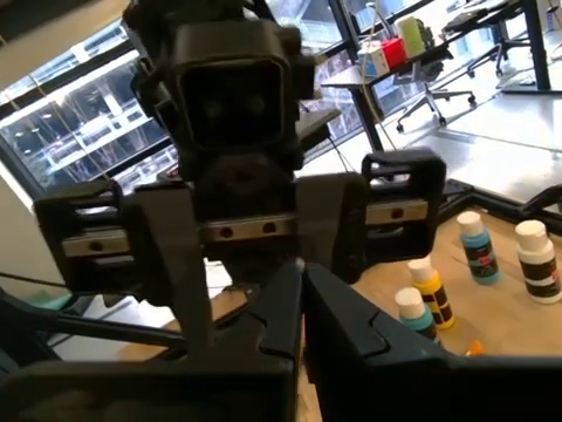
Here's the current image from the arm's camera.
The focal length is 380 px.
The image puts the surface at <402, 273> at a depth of 59 centimetres.
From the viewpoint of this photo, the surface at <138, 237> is 16 centimetres away.
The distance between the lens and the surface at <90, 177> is 334 centimetres.
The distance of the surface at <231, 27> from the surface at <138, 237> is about 10 centimetres.
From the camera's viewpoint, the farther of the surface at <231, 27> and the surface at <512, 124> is the surface at <512, 124>.
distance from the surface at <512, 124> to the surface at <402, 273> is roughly 262 centimetres
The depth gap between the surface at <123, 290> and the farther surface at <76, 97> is 295 centimetres.
